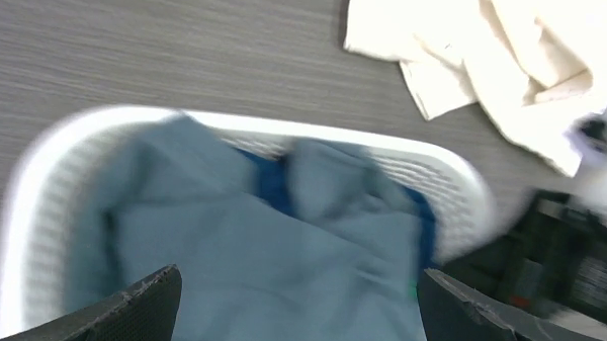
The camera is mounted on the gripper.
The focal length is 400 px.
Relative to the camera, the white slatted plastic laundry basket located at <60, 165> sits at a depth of 25.5 cm.
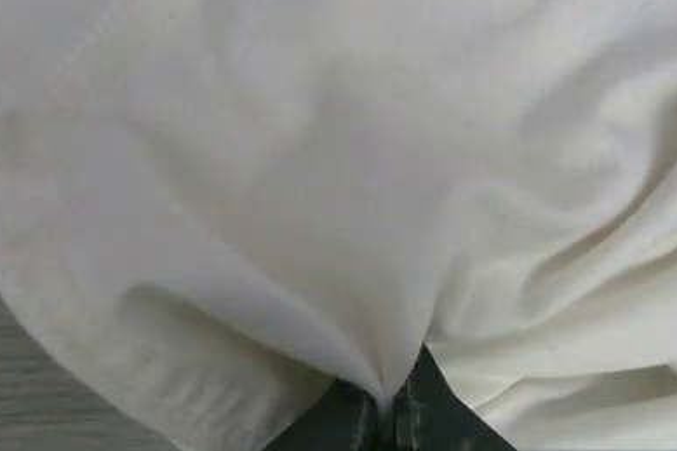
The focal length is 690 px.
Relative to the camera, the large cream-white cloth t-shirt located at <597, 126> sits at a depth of 13.9 cm.
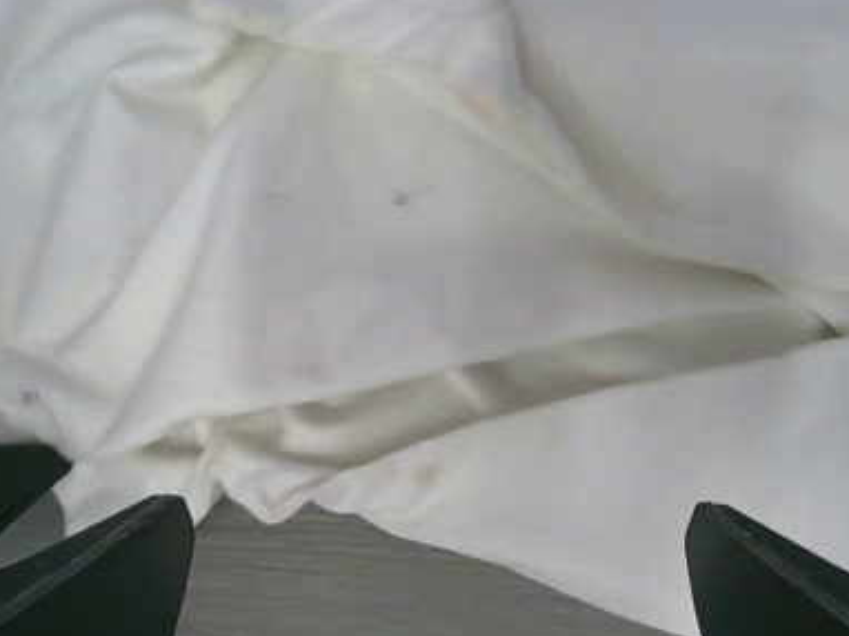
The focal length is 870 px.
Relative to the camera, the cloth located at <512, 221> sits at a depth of 26.0 cm.
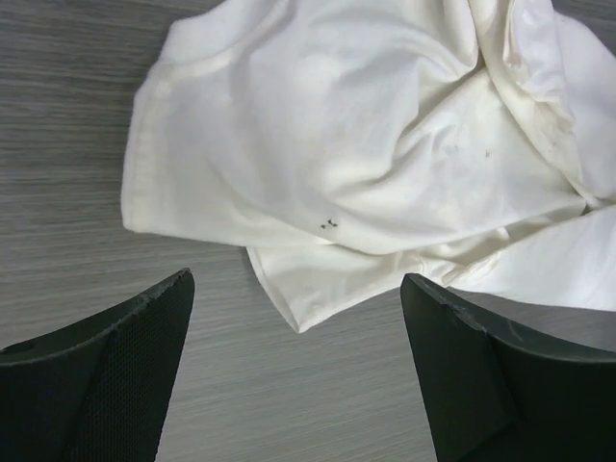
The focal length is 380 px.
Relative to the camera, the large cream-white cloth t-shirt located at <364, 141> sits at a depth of 25.0 cm.
